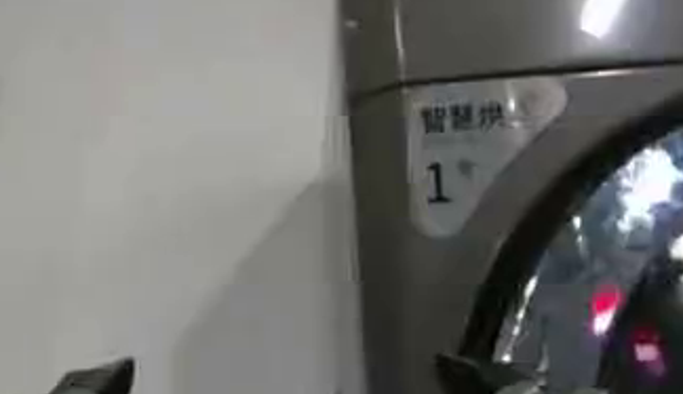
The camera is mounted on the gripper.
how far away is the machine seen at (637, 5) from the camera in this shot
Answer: 60.2 cm.
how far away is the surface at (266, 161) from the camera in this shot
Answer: 135.0 cm.
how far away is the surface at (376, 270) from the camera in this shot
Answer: 56.8 cm.
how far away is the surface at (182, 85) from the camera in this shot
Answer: 137.8 cm.
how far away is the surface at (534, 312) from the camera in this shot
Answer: 56.0 cm.
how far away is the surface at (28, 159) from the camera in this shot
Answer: 132.5 cm.
